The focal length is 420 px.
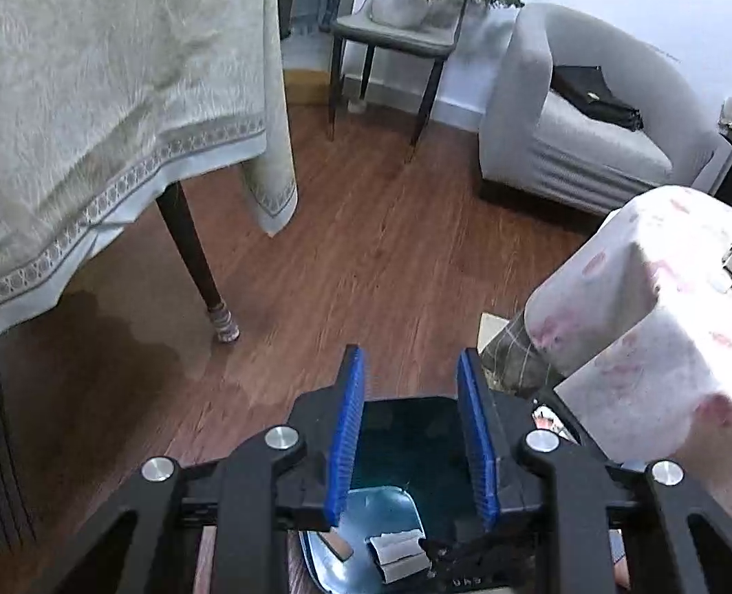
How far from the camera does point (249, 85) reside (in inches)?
15.88

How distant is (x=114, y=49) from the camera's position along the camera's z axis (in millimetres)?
243

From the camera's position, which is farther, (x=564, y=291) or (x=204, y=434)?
(x=204, y=434)

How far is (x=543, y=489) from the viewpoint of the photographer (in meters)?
0.067

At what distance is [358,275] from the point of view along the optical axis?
99.6 centimetres

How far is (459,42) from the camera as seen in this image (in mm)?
1470

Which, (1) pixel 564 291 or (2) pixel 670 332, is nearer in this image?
(2) pixel 670 332

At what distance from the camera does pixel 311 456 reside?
8.4cm

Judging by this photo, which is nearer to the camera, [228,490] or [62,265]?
[228,490]

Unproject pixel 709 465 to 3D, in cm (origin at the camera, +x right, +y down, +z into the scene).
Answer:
(25.7, 14.1, 22.6)

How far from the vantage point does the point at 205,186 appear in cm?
114.9

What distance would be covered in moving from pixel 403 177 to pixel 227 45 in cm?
103.5

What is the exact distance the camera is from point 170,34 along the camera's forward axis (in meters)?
0.292

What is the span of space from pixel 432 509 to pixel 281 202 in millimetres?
509

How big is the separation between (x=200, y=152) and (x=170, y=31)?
0.140m

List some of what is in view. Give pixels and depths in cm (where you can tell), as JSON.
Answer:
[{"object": "grey armchair", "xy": [581, 120], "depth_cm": 105.9}, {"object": "pink-patterned table", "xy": [657, 320], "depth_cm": 27.0}, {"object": "bin", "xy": [402, 450], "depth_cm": 56.0}, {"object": "plant", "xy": [416, 3], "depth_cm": 113.5}, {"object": "packaging", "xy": [399, 553], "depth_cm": 53.3}, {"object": "cream cloth", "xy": [38, 86]}]

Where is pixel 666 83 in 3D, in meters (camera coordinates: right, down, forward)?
(1.025, -0.718, 1.042)

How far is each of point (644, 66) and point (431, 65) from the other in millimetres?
889
